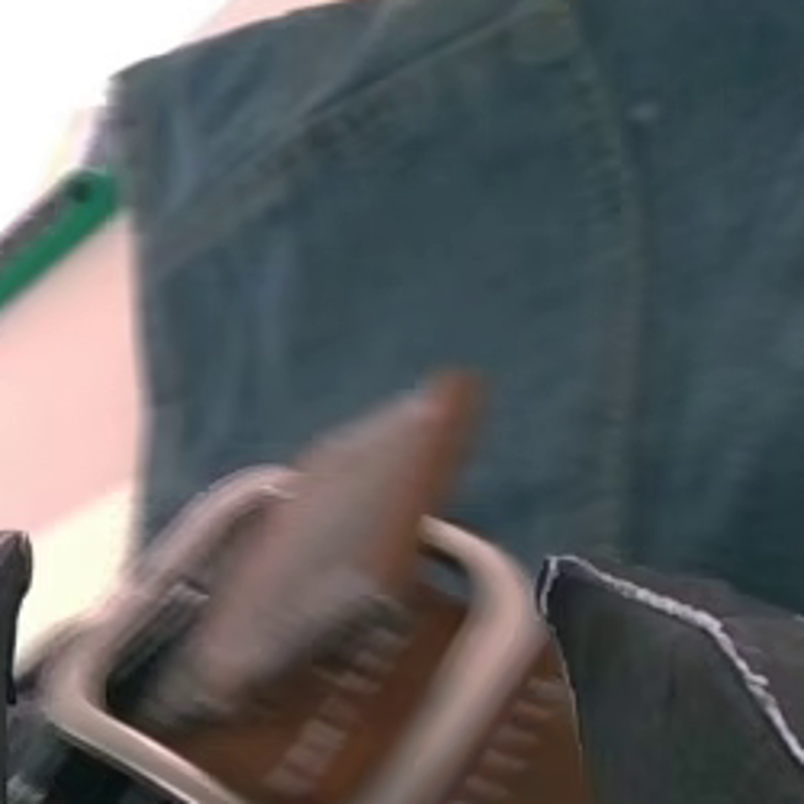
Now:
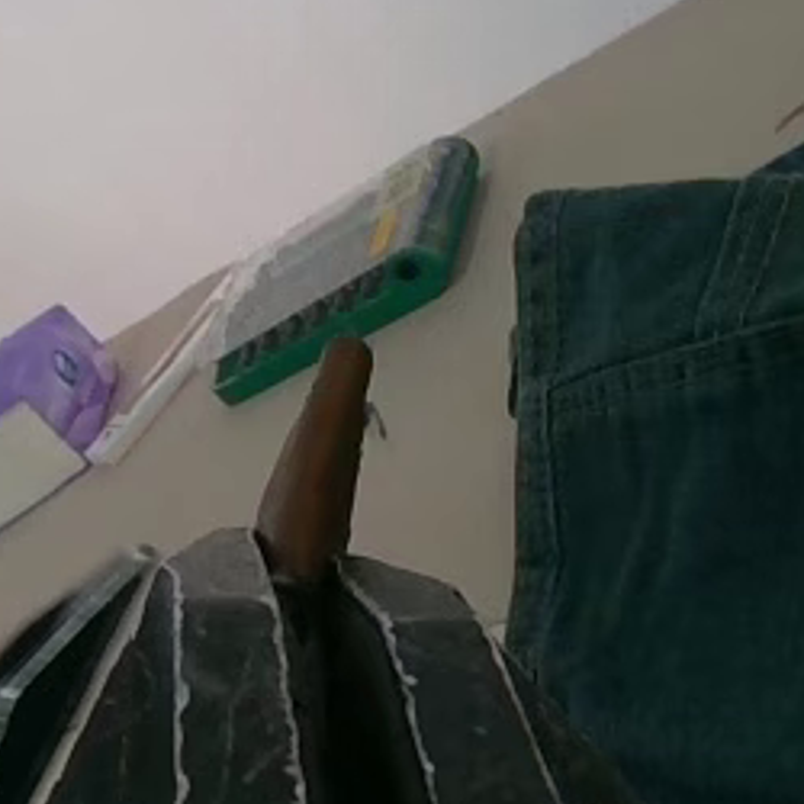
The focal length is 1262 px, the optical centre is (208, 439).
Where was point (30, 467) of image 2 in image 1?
out of view
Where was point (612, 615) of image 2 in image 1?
[222, 423]
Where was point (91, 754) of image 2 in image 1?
on the gripper
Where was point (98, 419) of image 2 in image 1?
out of view
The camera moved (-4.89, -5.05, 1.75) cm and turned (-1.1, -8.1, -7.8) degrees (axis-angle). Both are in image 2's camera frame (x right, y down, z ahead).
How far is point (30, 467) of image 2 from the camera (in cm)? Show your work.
Same point in image 1: out of view, so can't triangulate
Depth ≈ 75.6 cm
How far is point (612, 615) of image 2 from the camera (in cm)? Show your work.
Same point in image 1: (222, 423)
Lens distortion: small
Without the rotation = (222, 423) rotated by (1.1, 8.1, 7.8) degrees = (405, 413)
Disparity in x = 405 - 612 = -207 px
Pixels from centre = 405 - 208 = 197 px
Depth = (focal length · move right - pixels from centre · move ahead) / disparity = (1262 · (-4.89) - 197 · 1.75) / (-207) = (-6171.18 - 344.75) / (-207) = -6515.93 / (-207) = 31.5 cm
